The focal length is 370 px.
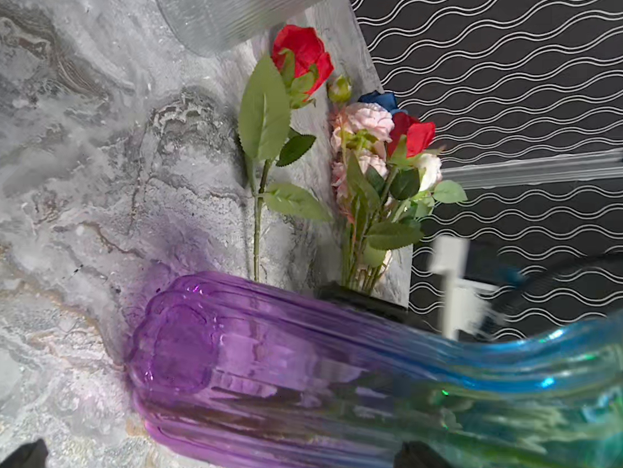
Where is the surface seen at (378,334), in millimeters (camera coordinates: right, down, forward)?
(31, 48, 199)

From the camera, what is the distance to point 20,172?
0.15 m

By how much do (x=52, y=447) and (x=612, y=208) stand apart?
983 mm

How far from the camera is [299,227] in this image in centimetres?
41.2

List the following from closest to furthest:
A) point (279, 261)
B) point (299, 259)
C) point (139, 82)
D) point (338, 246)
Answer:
point (139, 82) < point (279, 261) < point (299, 259) < point (338, 246)

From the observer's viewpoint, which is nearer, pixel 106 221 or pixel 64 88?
pixel 64 88

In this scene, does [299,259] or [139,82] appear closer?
[139,82]

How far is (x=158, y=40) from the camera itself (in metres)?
0.23

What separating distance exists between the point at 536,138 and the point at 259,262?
0.73m

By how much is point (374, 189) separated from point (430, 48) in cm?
36.7

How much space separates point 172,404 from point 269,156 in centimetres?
19.8

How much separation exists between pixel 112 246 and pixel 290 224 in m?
0.22

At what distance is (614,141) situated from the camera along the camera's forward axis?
85.0 cm

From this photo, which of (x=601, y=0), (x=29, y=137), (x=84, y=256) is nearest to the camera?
(x=29, y=137)

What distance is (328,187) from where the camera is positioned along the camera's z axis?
484 mm

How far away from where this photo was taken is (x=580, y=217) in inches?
34.24

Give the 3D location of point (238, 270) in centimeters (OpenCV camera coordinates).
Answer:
(-6.3, 2.9, 30.8)

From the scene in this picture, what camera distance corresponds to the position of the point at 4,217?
0.14 meters

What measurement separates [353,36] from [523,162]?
53.1 cm

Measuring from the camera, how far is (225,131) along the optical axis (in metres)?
0.30

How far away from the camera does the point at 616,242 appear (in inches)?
32.66

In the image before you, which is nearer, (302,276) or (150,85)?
(150,85)

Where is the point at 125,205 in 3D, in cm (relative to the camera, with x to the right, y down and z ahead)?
(-11.2, -1.7, 20.5)
